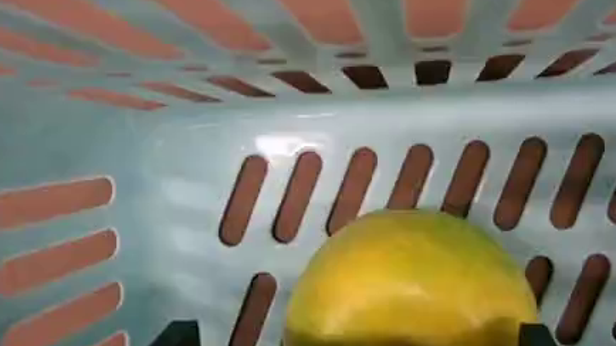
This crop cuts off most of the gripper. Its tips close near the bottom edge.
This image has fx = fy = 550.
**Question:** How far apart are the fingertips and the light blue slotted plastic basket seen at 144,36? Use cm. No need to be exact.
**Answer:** about 10 centimeters

